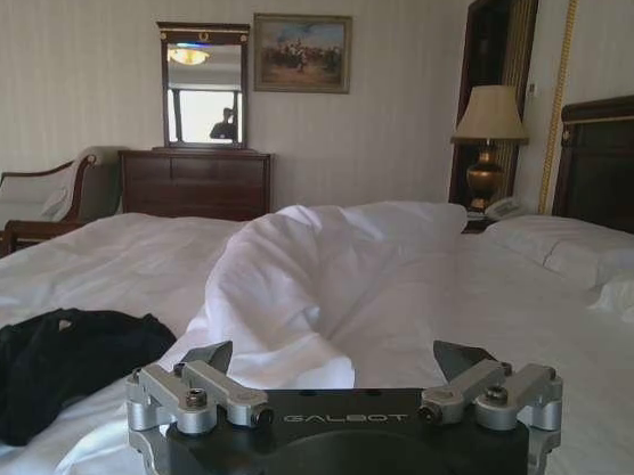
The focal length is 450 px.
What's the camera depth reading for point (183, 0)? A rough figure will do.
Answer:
356 centimeters
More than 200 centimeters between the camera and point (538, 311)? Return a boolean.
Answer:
False
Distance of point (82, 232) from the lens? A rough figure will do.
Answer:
158 centimeters
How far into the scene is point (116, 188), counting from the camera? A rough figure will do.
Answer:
355 centimeters
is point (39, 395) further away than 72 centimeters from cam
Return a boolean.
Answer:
False
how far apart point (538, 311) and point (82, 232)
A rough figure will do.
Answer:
148 centimeters
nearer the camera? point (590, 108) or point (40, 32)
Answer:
Point (590, 108)
